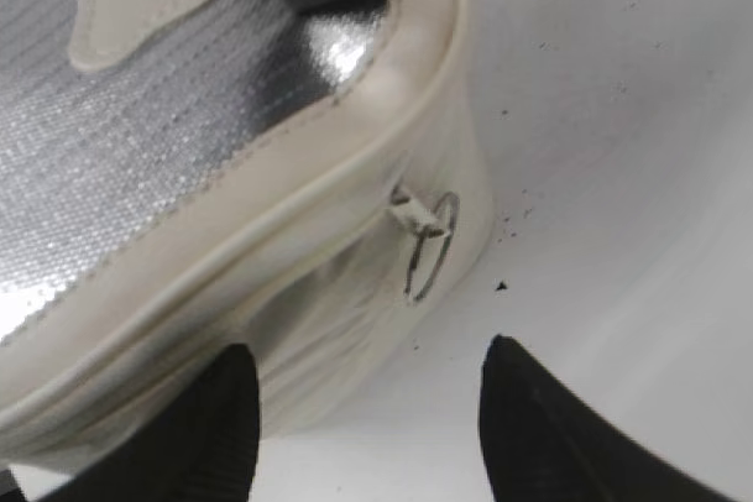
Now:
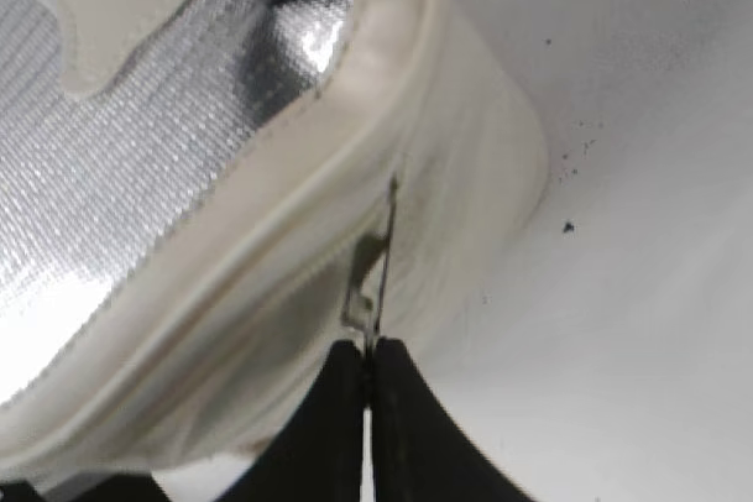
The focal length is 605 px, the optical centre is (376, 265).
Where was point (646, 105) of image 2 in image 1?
[582, 185]
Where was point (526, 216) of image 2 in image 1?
[463, 271]
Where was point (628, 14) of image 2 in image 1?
[575, 102]
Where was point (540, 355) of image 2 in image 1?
[462, 406]
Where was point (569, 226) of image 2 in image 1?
[502, 286]
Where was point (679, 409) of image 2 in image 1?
hidden
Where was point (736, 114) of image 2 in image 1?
[659, 204]
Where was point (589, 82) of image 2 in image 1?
[534, 156]
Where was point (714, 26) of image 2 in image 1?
[647, 125]
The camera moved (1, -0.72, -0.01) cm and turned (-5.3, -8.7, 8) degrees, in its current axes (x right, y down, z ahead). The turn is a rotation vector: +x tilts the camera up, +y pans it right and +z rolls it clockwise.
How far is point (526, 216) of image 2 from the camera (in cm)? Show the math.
Same point in image 1: (463, 271)
Lens distortion: small
With the camera's turn undone = (463, 271) rotated by (5.3, 8.7, -8) degrees = (556, 195)
Shift in x = 556 - 526 = 30 px
Pixels from centre = 556 - 376 = 180 px
Depth = (focal length × move right - pixels from centre × move ahead) / shift = (605 × 1 - 180 × (-0.01)) / 30 = (605 - (-1.8)) / 30 = 606.8 / 30 = 20.2 cm
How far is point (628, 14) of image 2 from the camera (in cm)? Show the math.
Same point in image 1: (575, 102)
Lens distortion: small
With the camera's turn undone = (575, 102) rotated by (5.3, 8.7, -8) degrees = (660, -8)
Shift in x = 660 - 628 = 32 px
Pixels from centre = 660 - 376 = 284 px
Depth = (focal length × move right - pixels from centre × move ahead) / shift = (605 × 1 - 284 × (-0.01)) / 32 = (605 - (-2.84)) / 32 = 607.84 / 32 = 19.0 cm
